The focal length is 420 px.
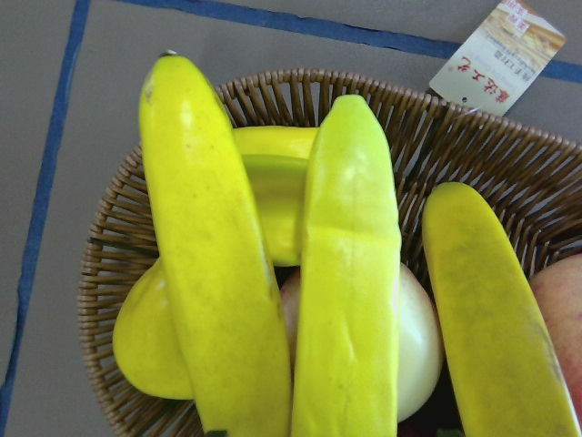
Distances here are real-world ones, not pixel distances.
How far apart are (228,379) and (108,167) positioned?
171mm

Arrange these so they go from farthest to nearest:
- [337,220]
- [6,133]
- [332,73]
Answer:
[6,133] > [332,73] > [337,220]

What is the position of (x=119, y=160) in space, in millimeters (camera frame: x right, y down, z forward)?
(-105, -34, 257)

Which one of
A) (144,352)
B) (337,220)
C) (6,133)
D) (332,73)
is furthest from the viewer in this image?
(6,133)

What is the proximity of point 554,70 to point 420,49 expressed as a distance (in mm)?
76

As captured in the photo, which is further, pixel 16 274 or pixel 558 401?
pixel 16 274

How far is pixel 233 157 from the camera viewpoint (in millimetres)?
148

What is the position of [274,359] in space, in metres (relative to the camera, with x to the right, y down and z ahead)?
(-0.006, 0.048, 0.142)

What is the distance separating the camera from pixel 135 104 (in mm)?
256

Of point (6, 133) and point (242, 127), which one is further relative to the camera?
point (6, 133)

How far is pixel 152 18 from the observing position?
0.835 ft

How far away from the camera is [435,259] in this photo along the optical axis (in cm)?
18.7

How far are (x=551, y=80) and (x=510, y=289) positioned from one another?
14.4cm

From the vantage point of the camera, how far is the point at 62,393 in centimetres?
26.2

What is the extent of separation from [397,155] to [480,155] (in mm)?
41

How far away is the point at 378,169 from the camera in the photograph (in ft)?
0.478

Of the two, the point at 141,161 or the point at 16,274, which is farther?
the point at 16,274

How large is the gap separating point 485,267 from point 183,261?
0.120m

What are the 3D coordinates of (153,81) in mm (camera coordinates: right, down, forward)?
(-49, -48, 149)

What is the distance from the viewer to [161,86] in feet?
0.484

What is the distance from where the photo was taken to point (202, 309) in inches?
5.57

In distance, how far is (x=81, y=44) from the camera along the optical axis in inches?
10.16

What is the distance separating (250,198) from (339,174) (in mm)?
32
